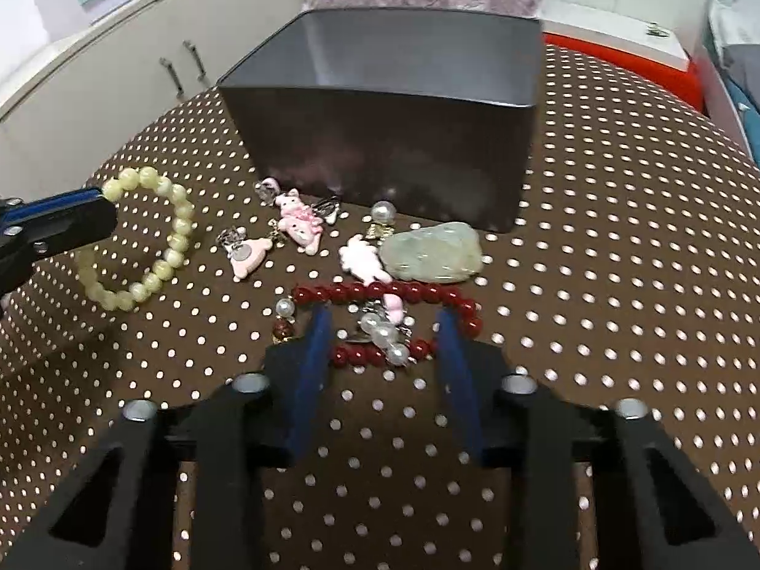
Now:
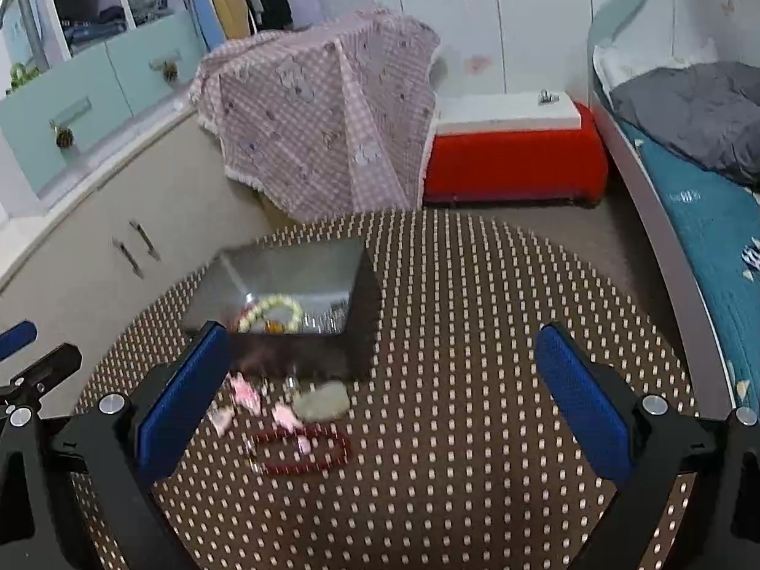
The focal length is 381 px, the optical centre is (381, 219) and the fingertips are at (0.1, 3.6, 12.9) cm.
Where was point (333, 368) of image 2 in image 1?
[457, 204]
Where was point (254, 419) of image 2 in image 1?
[305, 259]
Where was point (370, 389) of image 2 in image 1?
[514, 247]
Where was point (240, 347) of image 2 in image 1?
[302, 148]
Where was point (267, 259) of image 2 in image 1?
[374, 32]
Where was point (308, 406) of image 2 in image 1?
[406, 252]
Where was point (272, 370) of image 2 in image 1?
[349, 190]
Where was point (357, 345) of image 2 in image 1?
[521, 161]
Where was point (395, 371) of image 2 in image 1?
[554, 232]
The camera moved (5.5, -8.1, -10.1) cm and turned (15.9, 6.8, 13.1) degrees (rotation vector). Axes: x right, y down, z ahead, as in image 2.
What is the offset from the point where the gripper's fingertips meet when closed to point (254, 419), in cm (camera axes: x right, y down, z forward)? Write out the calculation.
Match in image 1: (305, 259)
Lens distortion: too large to triangulate
Depth by eye ≈ 25.5 cm
Right of the camera ≈ -9.9 cm
Down from the camera ≈ 15.5 cm
From the fingertips = (right, down, depth) − fingertips = (-9.9, 15.5, 25.5) − (0.1, 3.6, 12.9) = (-10.0, 11.9, 12.6) cm
Would closing now pinch that exact spot? no
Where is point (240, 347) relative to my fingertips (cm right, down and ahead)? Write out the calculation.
Match in image 1: (302, 148)
Lens distortion: too large to triangulate
Depth by eye ≈ 25.8 cm
Right of the camera ≈ -10.5 cm
Down from the camera ≈ 9.5 cm
From the fingertips = (right, down, depth) − fingertips = (-10.5, 9.5, 25.8) − (0.1, 3.6, 12.9) = (-10.6, 5.9, 12.9) cm
Would closing now pinch that exact spot? no
